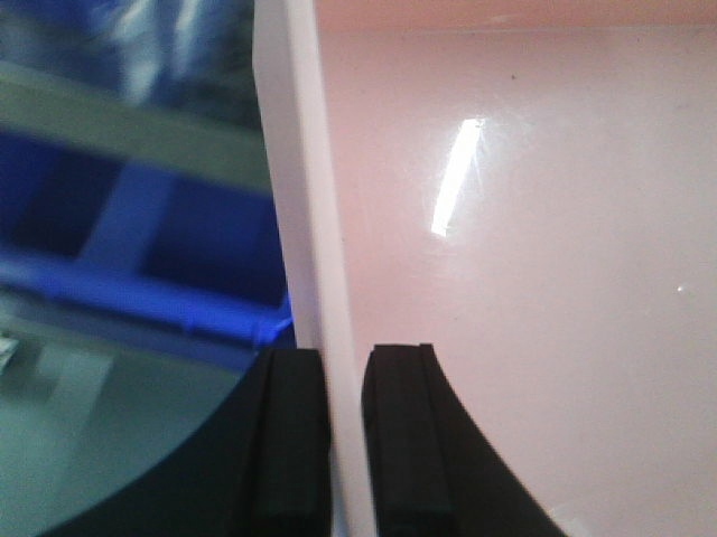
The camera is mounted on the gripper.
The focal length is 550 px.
Guess how far point <54, 414> is from the lens. Tell me briefly.

Somewhere near 1058 millimetres.

Which one is farther, camera-wise: point <668, 251> or point <18, 486>? Answer in a sentence.

Point <18, 486> is deeper.

Depth reading at point <276, 128>? Answer in a sentence.

That's 162 millimetres.

How much distance lies between point <18, 486> and point <54, 414>, point to point? Tell me briefly.

Estimated: 131 millimetres.

How far back from point <667, 429> is point <233, 50> along the optical axis? Tell me briefly.

Approximately 158 millimetres.

